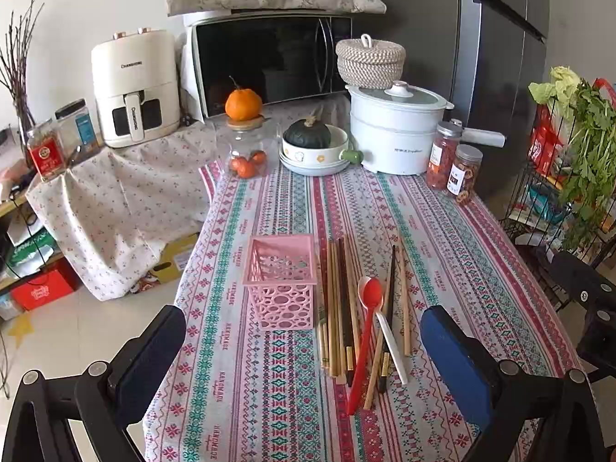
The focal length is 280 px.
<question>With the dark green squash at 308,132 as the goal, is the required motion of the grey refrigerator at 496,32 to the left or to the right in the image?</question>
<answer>left</answer>
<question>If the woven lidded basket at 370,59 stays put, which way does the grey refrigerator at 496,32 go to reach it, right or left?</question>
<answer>left</answer>
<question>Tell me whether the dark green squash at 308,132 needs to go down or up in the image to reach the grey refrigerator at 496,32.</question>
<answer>up</answer>
